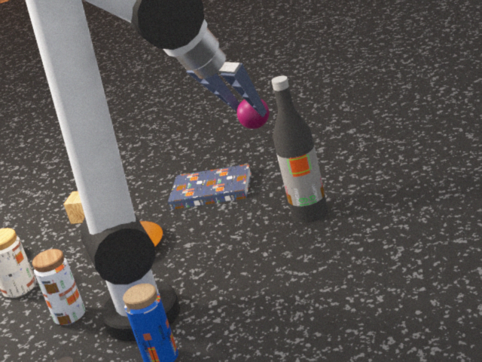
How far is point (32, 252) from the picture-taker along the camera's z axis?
6.712ft

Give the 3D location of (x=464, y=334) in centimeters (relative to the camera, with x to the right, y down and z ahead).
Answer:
(35.3, 24.2, 147.9)

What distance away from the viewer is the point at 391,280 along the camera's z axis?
1.65 metres

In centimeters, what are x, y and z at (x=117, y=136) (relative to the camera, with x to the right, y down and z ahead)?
(-32.9, -11.8, 249.8)

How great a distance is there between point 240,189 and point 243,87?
50.4 cm

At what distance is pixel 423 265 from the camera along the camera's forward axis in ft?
5.46

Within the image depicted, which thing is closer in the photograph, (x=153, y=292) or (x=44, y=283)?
(x=153, y=292)

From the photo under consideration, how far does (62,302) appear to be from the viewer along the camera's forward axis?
68.28 inches

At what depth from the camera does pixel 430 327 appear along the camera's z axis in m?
1.51

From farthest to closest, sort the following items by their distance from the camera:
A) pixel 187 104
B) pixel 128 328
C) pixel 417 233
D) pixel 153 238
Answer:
pixel 187 104 > pixel 153 238 > pixel 417 233 > pixel 128 328

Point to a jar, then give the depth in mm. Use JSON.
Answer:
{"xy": [58, 286], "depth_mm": 1719}

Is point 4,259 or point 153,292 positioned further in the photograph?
point 4,259

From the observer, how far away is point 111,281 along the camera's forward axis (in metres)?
1.61

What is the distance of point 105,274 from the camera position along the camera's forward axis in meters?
1.60

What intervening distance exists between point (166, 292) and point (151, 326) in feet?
0.61

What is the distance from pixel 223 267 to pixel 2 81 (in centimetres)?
161.5

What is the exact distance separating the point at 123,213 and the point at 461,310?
0.59 metres

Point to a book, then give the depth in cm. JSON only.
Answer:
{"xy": [210, 187], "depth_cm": 207.2}

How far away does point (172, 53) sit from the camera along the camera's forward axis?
1.51 metres
